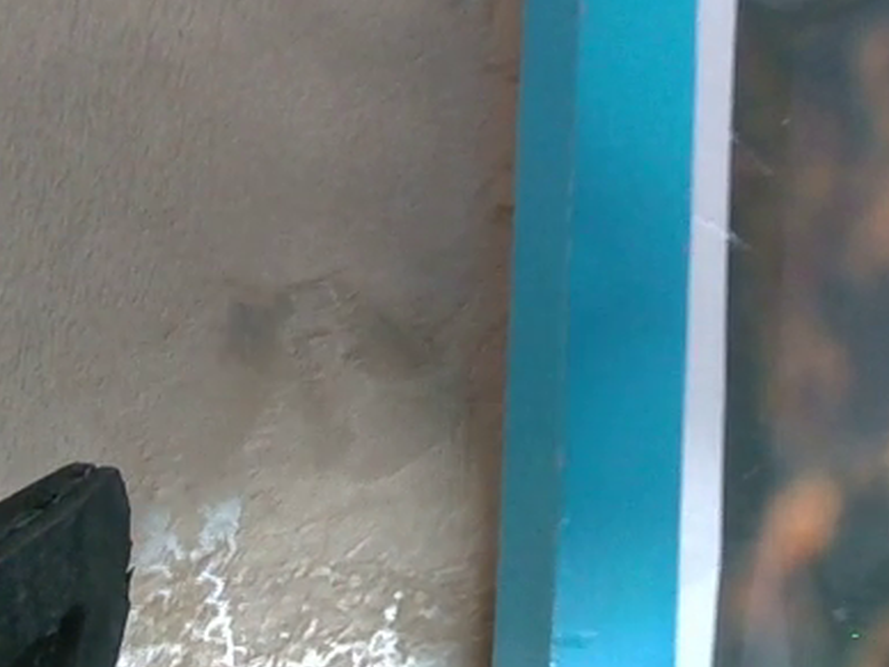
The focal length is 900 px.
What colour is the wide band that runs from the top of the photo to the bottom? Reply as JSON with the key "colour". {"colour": "blue"}
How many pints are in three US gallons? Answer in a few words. 24 pints
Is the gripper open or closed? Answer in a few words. Can't tell from this view
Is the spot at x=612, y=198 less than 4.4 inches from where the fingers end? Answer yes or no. yes
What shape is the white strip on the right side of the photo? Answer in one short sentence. It is a long, narrow, straight strip.
